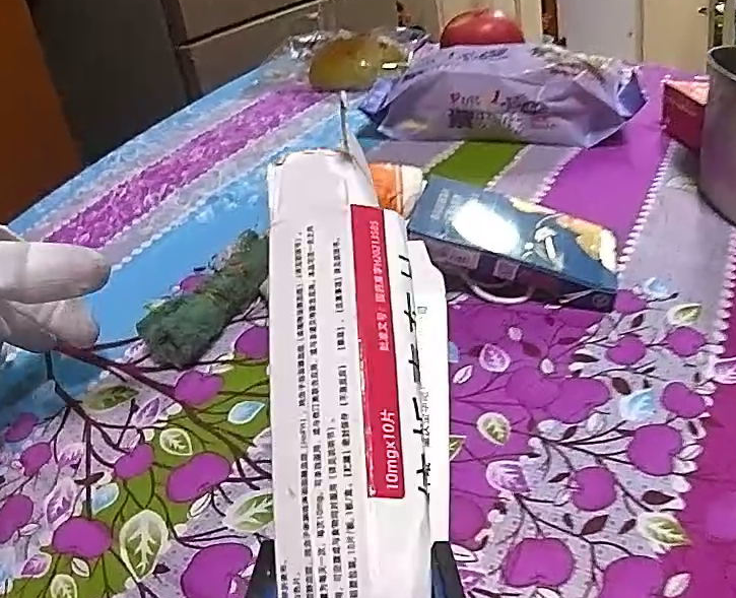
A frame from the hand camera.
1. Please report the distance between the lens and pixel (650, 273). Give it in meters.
0.30 meters
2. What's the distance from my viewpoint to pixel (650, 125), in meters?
0.45 meters
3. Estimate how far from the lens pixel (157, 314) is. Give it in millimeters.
287 millimeters
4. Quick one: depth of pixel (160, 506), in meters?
0.22 meters
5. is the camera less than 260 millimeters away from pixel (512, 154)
no
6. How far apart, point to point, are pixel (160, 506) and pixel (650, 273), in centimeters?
25 centimeters
